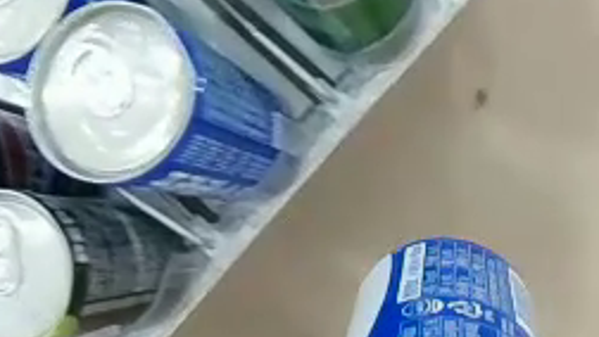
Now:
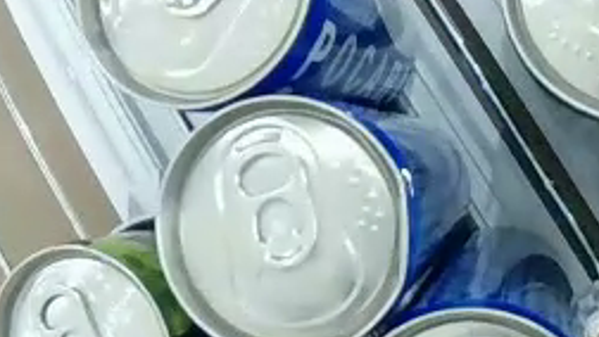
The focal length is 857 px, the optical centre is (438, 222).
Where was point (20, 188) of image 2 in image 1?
out of view
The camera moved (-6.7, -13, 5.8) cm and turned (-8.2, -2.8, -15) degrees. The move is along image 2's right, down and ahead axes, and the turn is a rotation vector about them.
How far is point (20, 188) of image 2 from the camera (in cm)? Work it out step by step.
In image 1: out of view, so can't triangulate
Depth ≈ 32.2 cm
